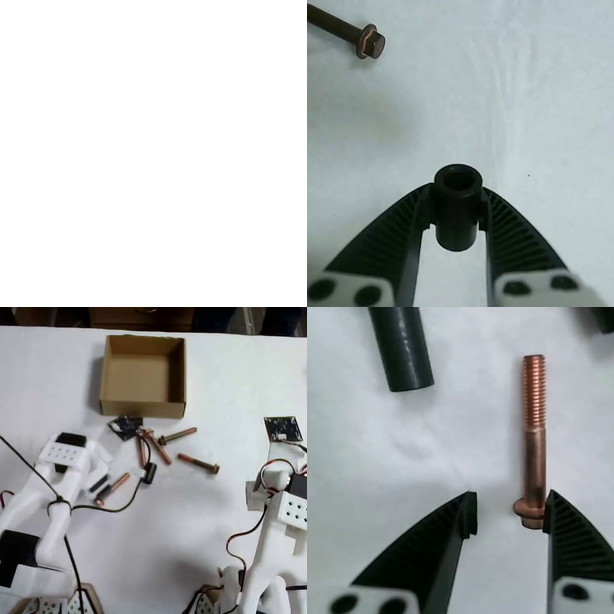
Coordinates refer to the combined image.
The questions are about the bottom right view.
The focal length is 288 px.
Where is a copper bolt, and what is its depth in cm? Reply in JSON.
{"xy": [534, 434], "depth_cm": 13.1}
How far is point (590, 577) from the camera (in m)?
0.080
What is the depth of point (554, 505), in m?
0.121
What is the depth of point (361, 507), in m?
0.151
